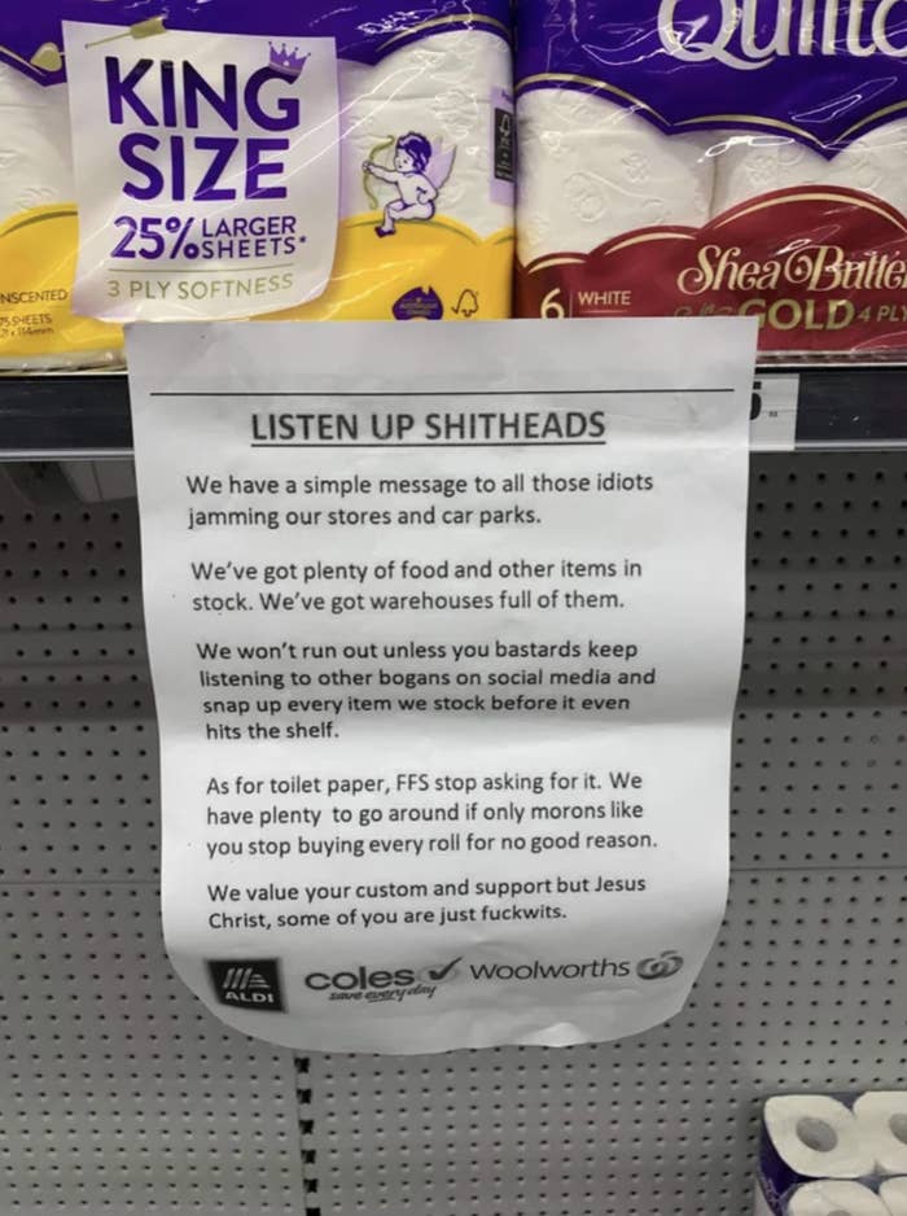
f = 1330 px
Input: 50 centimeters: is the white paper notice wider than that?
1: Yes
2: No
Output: 2
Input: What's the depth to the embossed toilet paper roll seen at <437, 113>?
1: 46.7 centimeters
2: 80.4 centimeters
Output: 1
